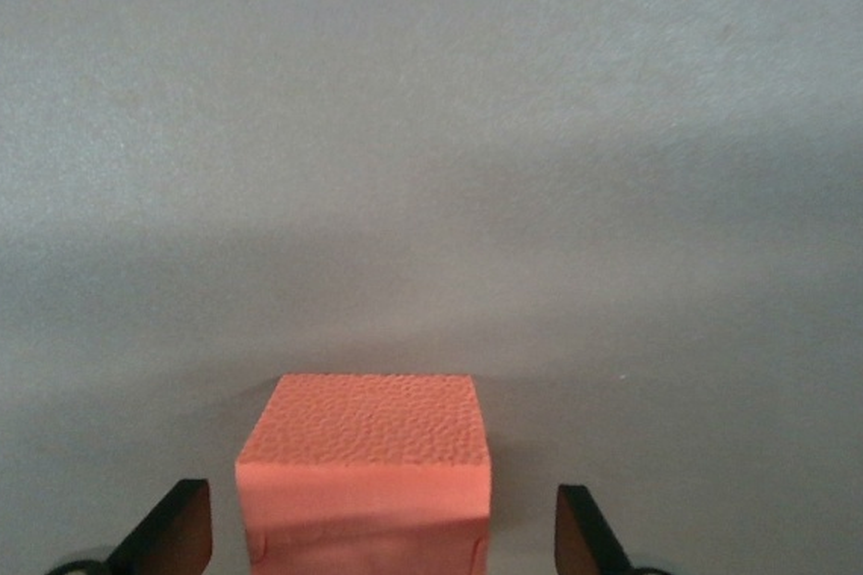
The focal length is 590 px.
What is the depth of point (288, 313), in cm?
18.1
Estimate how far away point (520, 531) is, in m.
0.20
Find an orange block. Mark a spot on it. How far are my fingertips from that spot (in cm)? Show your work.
Where the fingertips would meet: pixel (384, 517), depth ≈ 16.4 cm
Orange block: pixel (364, 469), depth ≈ 12.7 cm
Ahead = object depth − fingertip depth = 12.7 − 16.4 = -3.7 cm
Right of the fingertips ≈ -0.2 cm
Down from the fingertips ≈ -2.4 cm
Straight-line distance = √(ahead² + right² + down²) = √((-3.7)² + (-0.2)² + (-2.4)²) = 4.4 cm
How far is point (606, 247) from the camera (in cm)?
17.6
